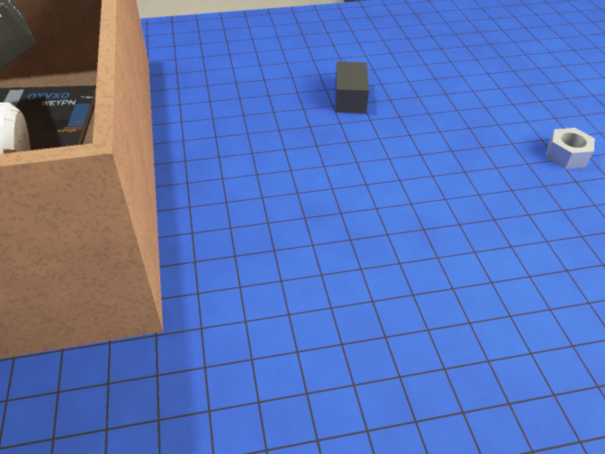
1. Length of the straight line joining the block at <351, 87> and the nut at <567, 153> in centimetres?
22.7 centimeters.
2. What depth does the camera see the point at <303, 402> at in centimetres?
38.7 centimeters.
3. Which one's nearer, the point at <239, 211> or the point at <47, 182>?
The point at <47, 182>.
4. How far from the camera would you say the nut at <567, 153> is in centimetres?
55.4 centimeters.
